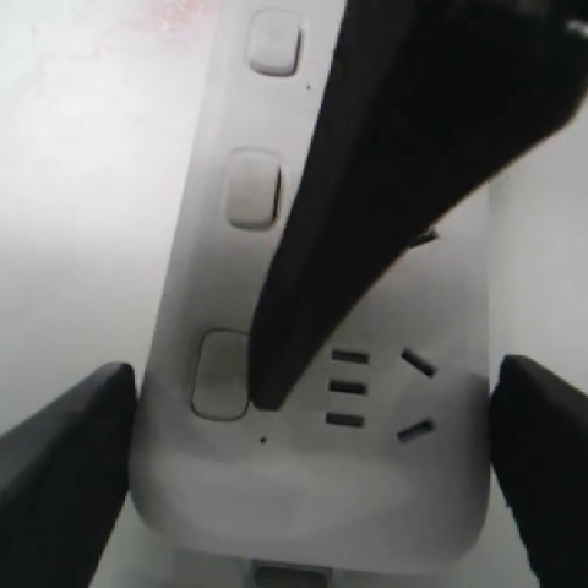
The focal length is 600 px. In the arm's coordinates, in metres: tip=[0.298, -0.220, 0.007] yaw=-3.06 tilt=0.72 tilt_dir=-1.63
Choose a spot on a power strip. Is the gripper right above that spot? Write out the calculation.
Power strip: pixel (324, 489)
Where the gripper would land: (317, 427)
Error right in the image ≈ 0.000 m
Error up in the image ≈ -0.012 m
Image right, in the arm's axes = (cos(yaw), sin(yaw)) = (cos(-3.06), sin(-3.06)) = (-0.997, -0.082)
Image up, in the arm's axes = (-sin(yaw), cos(yaw)) = (0.082, -0.997)
Move = error right · image right + error up · image up = 0.000 · (-0.997, -0.082) + (-0.012) · (0.082, -0.997) = (-0.001, 0.012) m
New position = tip + move = (0.298, -0.220) + (-0.001, 0.012) = (0.297, -0.208) m
Distance to move = √((-0.001)² + 0.012²) = 0.012 m
Lined up (within 0.02 m)? 0.012 < 0.02, so yes
